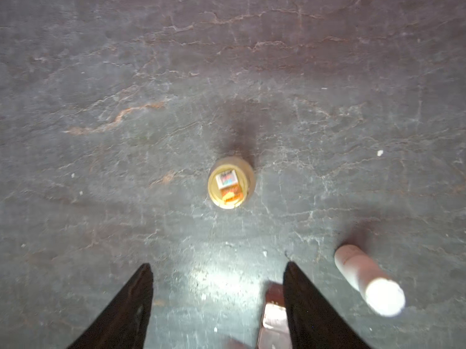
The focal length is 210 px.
What horizontal-and-vertical displacement aligns the gripper with the white bottle?
Right: 152 mm, then down: 100 mm
Quick one: depth of the white bottle?
189 mm
